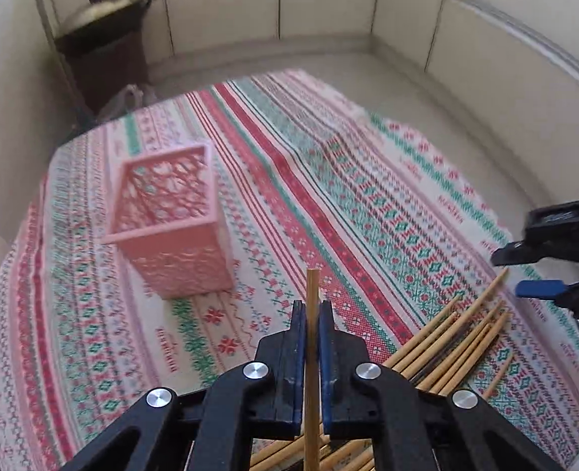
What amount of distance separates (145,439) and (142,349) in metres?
0.208

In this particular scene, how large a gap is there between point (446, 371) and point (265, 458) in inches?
6.32

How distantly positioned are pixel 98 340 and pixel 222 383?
23.2cm

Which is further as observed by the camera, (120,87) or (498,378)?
(120,87)

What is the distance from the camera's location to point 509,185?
0.704 meters

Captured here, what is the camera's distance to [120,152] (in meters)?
0.371

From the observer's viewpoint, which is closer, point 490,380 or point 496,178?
point 490,380

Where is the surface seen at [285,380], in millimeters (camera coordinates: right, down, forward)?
(-2, 40, 79)

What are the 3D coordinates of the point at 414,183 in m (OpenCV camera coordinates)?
(0.145, -0.061, 0.338)

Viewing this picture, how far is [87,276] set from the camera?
0.882 feet

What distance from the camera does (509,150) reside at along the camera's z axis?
0.678m

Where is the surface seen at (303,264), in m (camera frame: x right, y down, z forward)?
(0.012, 0.026, 0.278)

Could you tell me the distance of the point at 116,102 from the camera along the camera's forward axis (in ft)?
2.000

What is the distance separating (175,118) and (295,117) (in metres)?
0.173

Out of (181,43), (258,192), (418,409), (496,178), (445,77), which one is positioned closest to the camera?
(418,409)

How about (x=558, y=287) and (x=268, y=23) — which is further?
(x=268, y=23)

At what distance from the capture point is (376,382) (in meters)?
0.073

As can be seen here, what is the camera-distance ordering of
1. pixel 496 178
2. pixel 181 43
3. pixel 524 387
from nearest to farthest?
pixel 524 387 → pixel 496 178 → pixel 181 43

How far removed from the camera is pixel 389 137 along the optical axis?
38.6 centimetres

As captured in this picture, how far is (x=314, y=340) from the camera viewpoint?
106 millimetres

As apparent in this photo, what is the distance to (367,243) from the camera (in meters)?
0.291

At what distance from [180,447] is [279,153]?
331 millimetres

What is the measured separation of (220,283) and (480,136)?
88.8 centimetres
